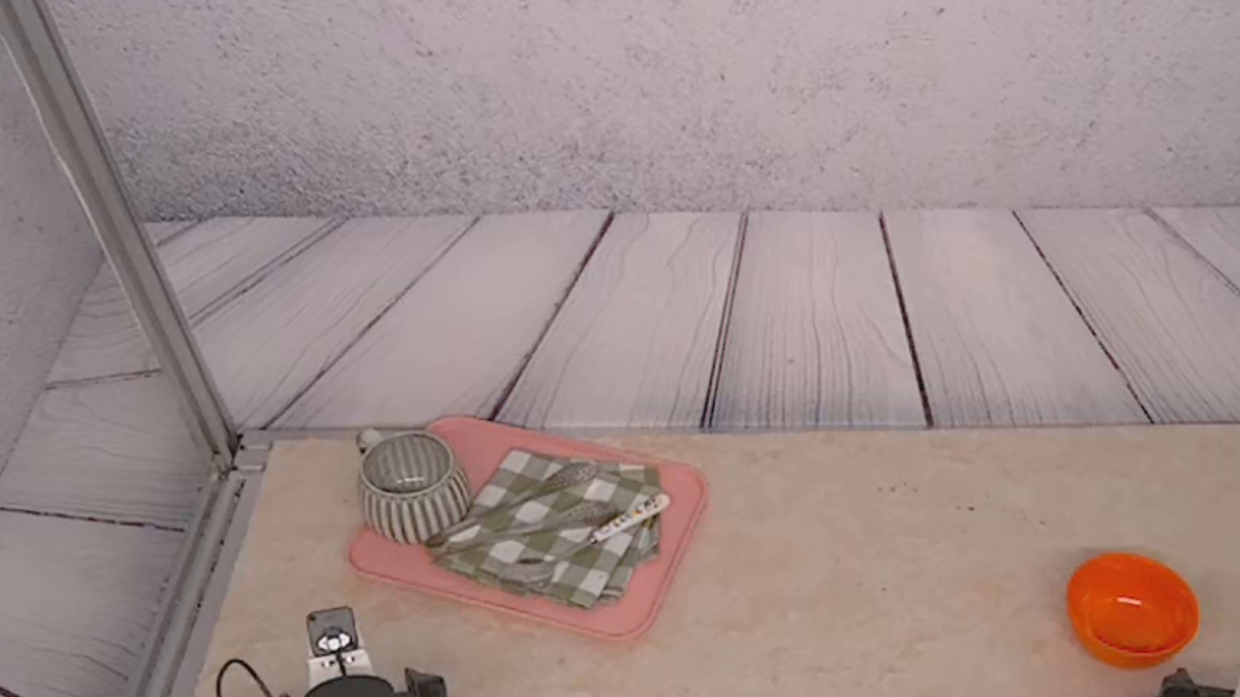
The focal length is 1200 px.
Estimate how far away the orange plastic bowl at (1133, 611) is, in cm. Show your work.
Real size ≈ 10.7 cm
Edge pixels: (1133, 552), (1133, 670)
Apparent size = 670 - 552 = 118 px
Distance = focal length × real size / apparent size = 1200 × 10.7 / 118 = 108.8 cm
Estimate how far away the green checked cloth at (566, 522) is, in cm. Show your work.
Real size ≈ 17.9 cm
Edge pixels: (478, 494), (654, 549)
Apparent size = √((654 - 478)² + (549 - 494)²) = 184 px
Distance = focal length × real size / apparent size = 1200 × 17.9 / 184 = 116.7 cm
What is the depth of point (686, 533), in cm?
114.1
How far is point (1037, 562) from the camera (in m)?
1.128
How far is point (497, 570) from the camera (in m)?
1.104
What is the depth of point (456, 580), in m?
1.112
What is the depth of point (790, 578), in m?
1.124
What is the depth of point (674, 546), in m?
1.130
